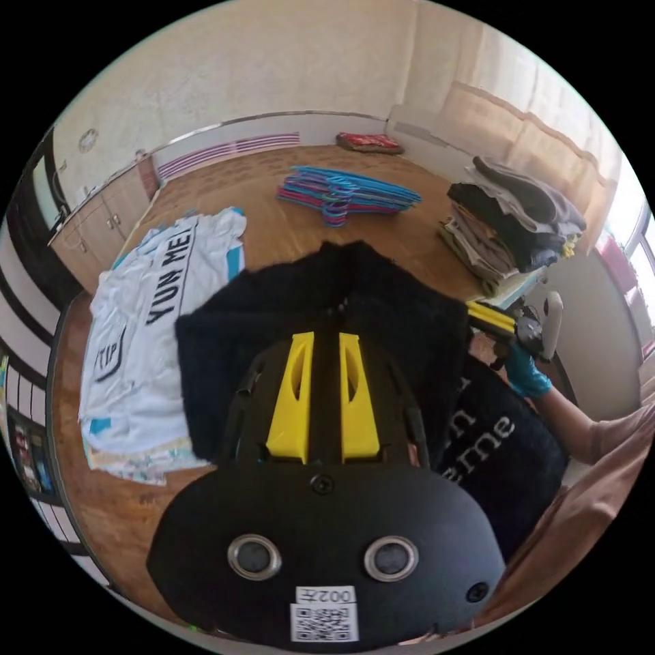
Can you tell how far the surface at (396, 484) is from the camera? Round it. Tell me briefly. From where the picture was taken, the surface at (396, 484) is about 5 cm away.
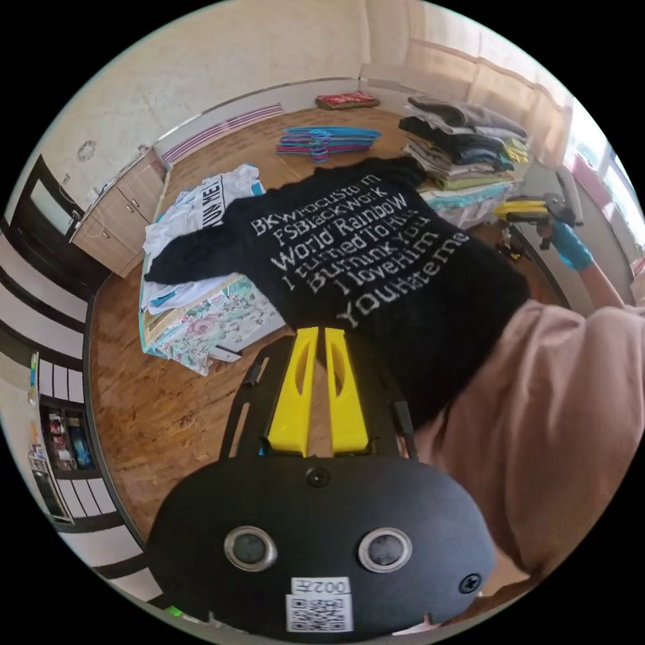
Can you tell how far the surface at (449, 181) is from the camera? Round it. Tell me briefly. From where the picture was taken, the surface at (449, 181) is about 53 cm away.
